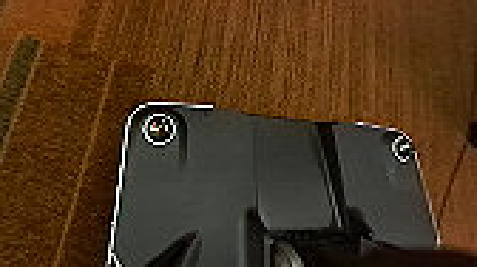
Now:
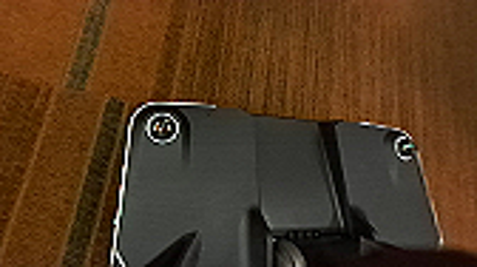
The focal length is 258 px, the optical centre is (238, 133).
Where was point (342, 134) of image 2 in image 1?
[339, 135]
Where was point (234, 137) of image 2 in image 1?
[231, 138]
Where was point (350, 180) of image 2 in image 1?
[345, 180]
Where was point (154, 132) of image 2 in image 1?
[151, 132]
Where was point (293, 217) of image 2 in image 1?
[290, 218]
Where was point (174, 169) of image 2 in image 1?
[171, 171]
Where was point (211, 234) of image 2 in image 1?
[210, 237]
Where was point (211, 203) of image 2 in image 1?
[209, 205]
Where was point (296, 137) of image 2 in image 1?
[292, 138]
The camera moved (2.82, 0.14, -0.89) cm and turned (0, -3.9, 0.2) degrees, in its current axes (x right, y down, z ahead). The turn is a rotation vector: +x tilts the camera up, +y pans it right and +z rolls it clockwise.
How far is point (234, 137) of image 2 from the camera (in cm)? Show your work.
Same point in image 1: (231, 138)
Lens distortion: small
Corrected for the turn = (231, 138) rotated by (0, 3.9, -0.2) degrees = (249, 138)
Shift in x = 249 − 234 = 15 px
Pixels from centre = 249 − 238 = 11 px
Depth = (focal length × move right − pixels from centre × move ahead) ÷ shift = (258 × 2.82 − 11 × (-0.89)) ÷ 15 = (727.56 − (-9.79)) ÷ 15 = 737.35 ÷ 15 = 49.2 cm
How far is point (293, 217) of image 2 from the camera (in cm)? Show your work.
Same point in image 1: (290, 218)
Lens distortion: small
Corrected for the turn = (290, 218) rotated by (0, 3.9, -0.2) degrees = (309, 219)
Shift in x = 309 − 293 = 16 px
Pixels from centre = 309 − 238 = 71 px
Depth = (focal length × move right − pixels from centre × move ahead) ÷ shift = (258 × 2.82 − 71 × (-0.89)) ÷ 16 = (727.56 − (-63.19)) ÷ 16 = 790.75 ÷ 16 = 49.4 cm
